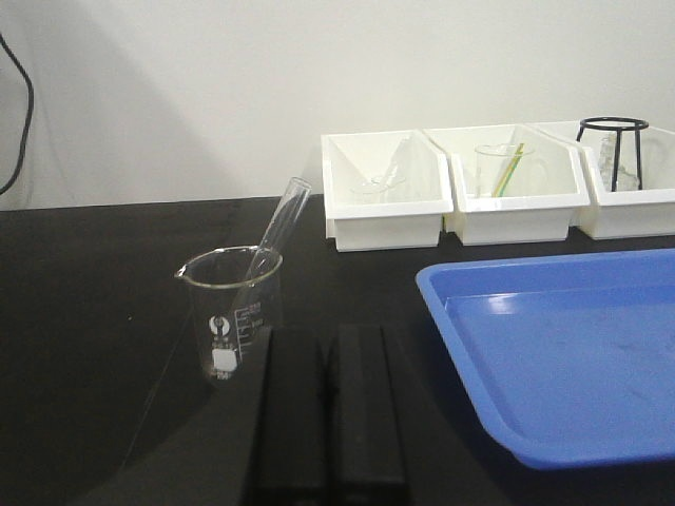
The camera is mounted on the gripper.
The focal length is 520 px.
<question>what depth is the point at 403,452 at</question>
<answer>About 8 cm.</answer>
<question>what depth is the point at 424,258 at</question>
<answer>About 63 cm.</answer>
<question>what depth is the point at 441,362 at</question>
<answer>About 43 cm.</answer>
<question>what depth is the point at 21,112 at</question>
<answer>About 85 cm.</answer>
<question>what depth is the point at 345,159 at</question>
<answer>About 81 cm.</answer>
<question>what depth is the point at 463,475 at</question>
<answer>About 7 cm.</answer>
